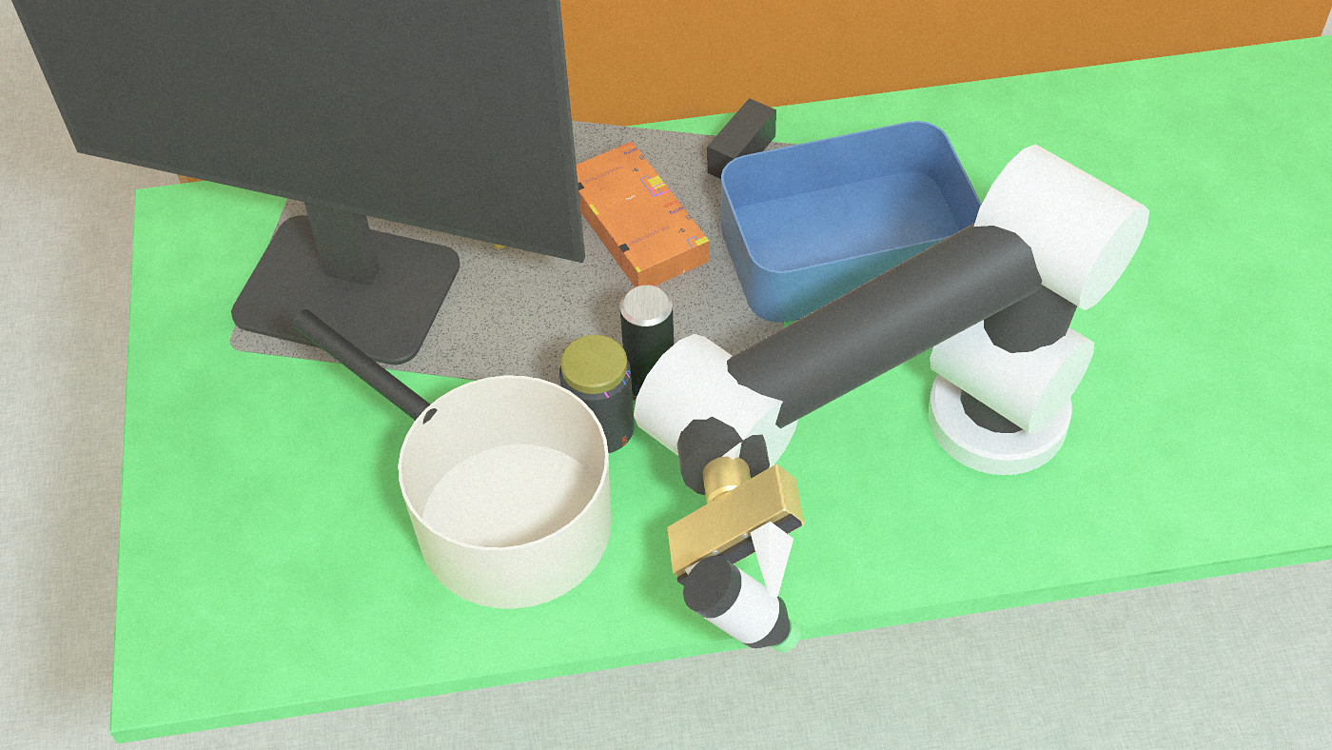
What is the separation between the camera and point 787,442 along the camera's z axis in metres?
1.652

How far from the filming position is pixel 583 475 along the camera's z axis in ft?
5.665

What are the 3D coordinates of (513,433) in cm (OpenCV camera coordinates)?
(-15.7, 6.0, 173.7)

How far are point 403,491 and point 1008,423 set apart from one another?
60.1 centimetres

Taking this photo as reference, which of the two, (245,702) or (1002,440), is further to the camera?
(1002,440)

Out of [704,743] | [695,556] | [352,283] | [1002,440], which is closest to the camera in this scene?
[695,556]

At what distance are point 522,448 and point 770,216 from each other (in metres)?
0.413

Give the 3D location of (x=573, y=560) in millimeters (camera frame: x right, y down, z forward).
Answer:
(-88, 176, 1612)

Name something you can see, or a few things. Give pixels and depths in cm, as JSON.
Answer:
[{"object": "block", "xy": [742, 136], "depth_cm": 195.1}, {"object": "can", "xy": [645, 329], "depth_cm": 168.3}]

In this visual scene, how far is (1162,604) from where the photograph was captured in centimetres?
248.8

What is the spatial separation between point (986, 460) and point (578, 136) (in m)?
0.649

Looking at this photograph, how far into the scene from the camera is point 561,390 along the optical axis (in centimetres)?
165.5

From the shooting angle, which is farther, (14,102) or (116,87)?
(14,102)

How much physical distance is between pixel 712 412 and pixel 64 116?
0.771m

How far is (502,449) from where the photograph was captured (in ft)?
5.736

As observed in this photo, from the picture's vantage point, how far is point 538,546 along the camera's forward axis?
155.6cm

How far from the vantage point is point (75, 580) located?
2.561 m

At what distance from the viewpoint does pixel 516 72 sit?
1522 mm
